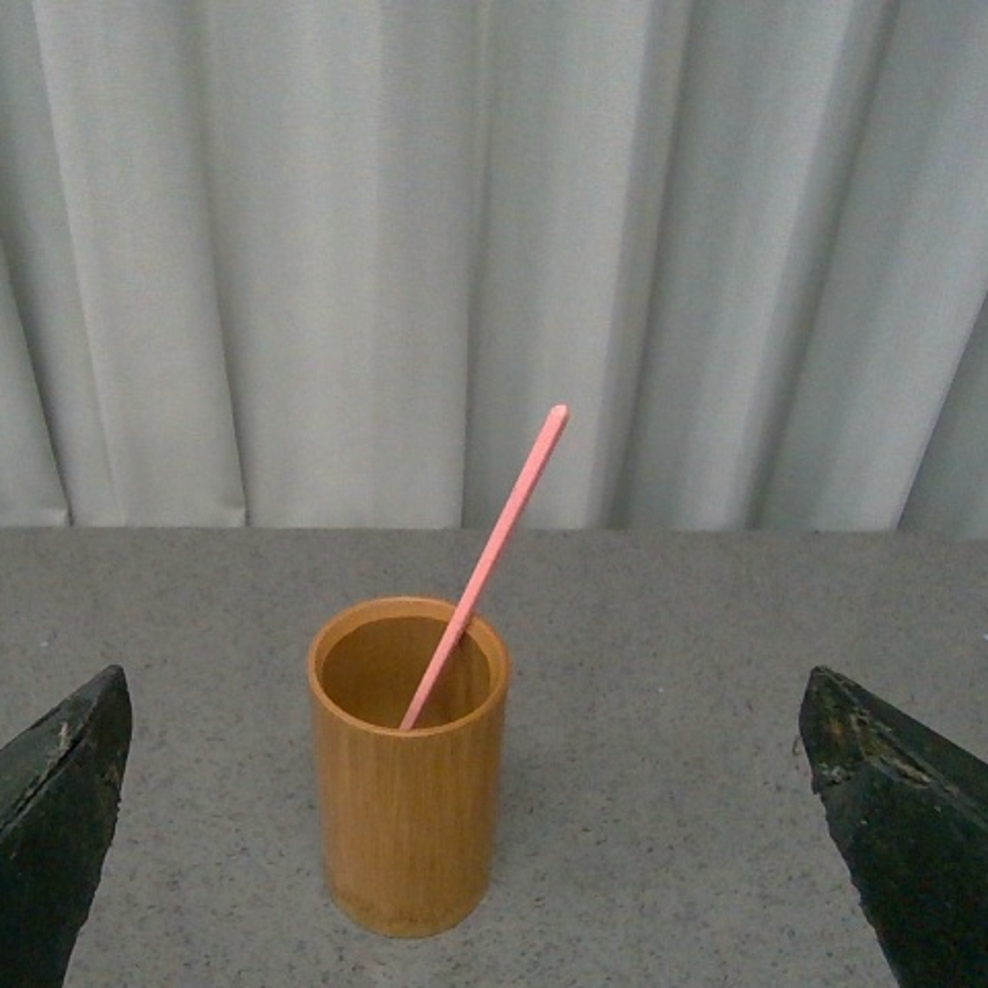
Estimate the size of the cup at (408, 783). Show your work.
True span: about 14.6 cm
Edge pixels: (408, 597), (408, 935)
Span in the image = 935 - 597 = 338 px
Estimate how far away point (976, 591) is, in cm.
56.9
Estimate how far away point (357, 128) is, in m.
0.492
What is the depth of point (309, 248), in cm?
54.7
